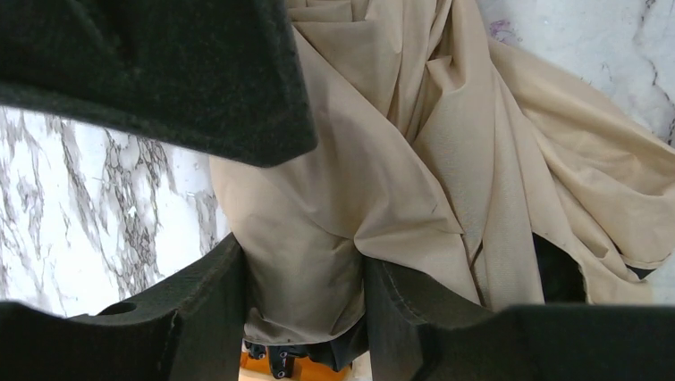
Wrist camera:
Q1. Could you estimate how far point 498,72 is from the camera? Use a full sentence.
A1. The depth at point 498,72 is 11.3 centimeters.

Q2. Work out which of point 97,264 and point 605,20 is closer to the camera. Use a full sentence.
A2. Of point 97,264 and point 605,20, the one in front from the camera's view is point 605,20.

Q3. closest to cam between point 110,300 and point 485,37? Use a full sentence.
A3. Between point 110,300 and point 485,37, the one closer to the camera is point 485,37.

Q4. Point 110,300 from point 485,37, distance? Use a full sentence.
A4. Taking depth into account, point 110,300 and point 485,37 are 28.9 centimeters apart.

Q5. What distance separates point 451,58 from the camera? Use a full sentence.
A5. Looking through the camera, point 451,58 is about 11.2 centimeters away.

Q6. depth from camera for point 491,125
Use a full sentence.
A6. The depth at point 491,125 is 10.7 centimeters.

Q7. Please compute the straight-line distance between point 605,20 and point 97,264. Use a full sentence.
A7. The 3D distance between point 605,20 and point 97,264 comes to 31.3 centimeters.

